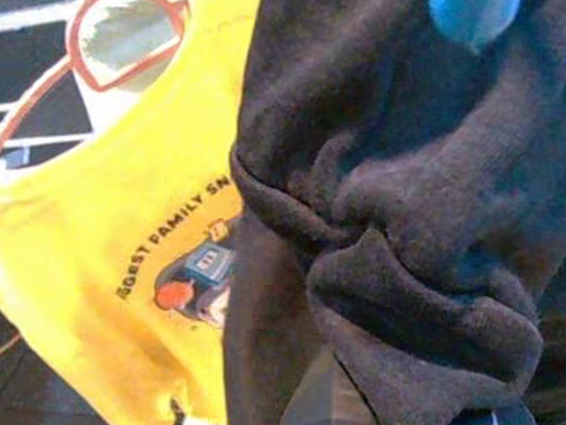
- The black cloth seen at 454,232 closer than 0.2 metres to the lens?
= yep
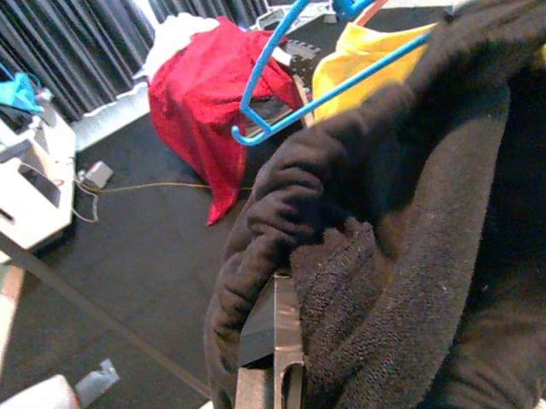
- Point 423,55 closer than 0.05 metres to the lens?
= nope
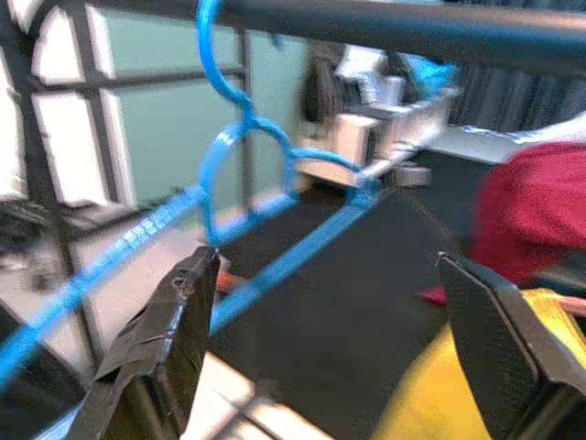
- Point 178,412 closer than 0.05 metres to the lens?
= nope
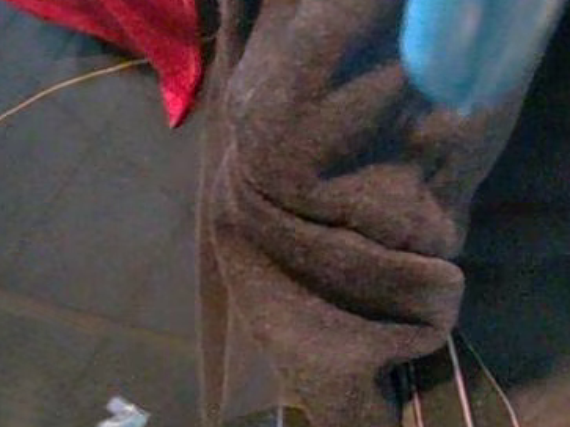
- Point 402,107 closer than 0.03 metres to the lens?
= nope
